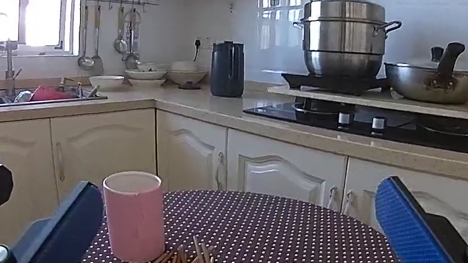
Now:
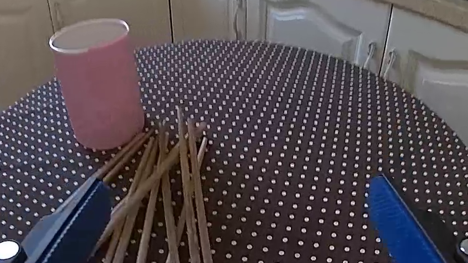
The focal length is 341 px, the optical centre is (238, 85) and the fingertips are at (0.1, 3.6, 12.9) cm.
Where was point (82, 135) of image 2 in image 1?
[121, 253]
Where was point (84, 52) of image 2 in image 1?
[133, 194]
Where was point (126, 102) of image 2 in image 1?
[156, 232]
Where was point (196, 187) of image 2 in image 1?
out of view
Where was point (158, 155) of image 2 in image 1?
out of view
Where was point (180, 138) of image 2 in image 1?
[198, 254]
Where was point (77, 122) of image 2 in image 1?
[118, 243]
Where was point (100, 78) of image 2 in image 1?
[140, 213]
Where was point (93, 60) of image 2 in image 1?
[137, 201]
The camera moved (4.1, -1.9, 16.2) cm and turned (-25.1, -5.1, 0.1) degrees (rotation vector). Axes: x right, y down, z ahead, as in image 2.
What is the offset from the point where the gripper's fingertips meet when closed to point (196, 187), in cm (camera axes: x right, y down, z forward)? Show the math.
Match in image 1: out of view, so can't triangulate
Depth by eye ≈ 29.0 cm
Right of the camera ≈ -3.7 cm
Down from the camera ≈ 9.1 cm
From the fingertips = (right, down, depth) - fingertips = (-3.7, 9.1, 29.0) - (0.1, 3.6, 12.9) = (-3.8, 5.5, 16.1) cm
Would closing now pinch that exact spot? no
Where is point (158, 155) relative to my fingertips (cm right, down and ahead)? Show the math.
Match in image 1: out of view, so can't triangulate
Depth by eye ≈ 33.1 cm
Right of the camera ≈ -8.1 cm
Down from the camera ≈ 7.1 cm
From the fingertips = (right, down, depth) - fingertips = (-8.1, 7.1, 33.1) - (0.1, 3.6, 12.9) = (-8.2, 3.5, 20.2) cm
Would closing now pinch that exact spot? no
